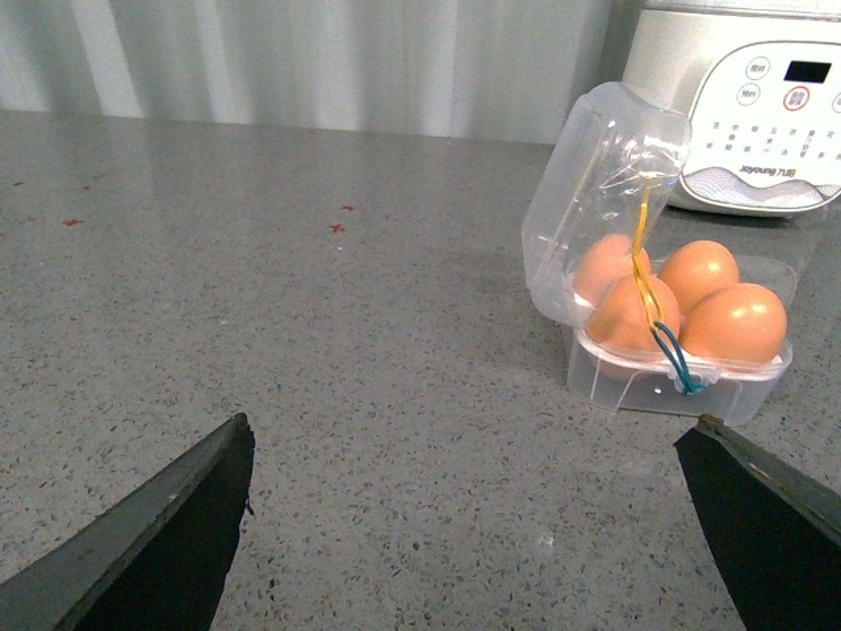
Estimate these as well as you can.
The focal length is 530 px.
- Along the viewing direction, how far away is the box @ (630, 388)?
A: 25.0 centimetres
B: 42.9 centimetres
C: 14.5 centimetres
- A: 25.0 centimetres
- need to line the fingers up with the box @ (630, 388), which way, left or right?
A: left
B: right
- B: right
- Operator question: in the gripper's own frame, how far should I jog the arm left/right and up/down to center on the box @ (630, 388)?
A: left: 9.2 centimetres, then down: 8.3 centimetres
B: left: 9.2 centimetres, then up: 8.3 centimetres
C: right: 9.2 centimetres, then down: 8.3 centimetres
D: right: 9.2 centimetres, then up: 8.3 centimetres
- C: right: 9.2 centimetres, then down: 8.3 centimetres
